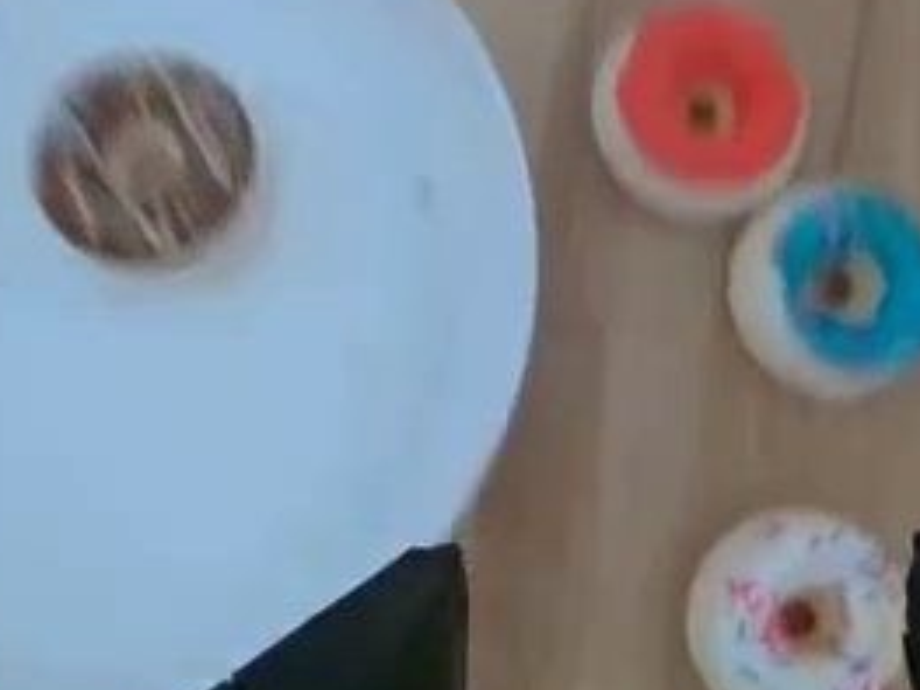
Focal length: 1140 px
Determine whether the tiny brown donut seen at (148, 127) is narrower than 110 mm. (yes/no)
yes
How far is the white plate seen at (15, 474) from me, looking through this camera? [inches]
about 10 in
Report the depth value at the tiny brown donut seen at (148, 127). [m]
about 0.24 m
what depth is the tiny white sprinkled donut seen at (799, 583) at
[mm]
about 247 mm
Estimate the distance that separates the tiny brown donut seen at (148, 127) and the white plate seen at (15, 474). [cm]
about 8 cm
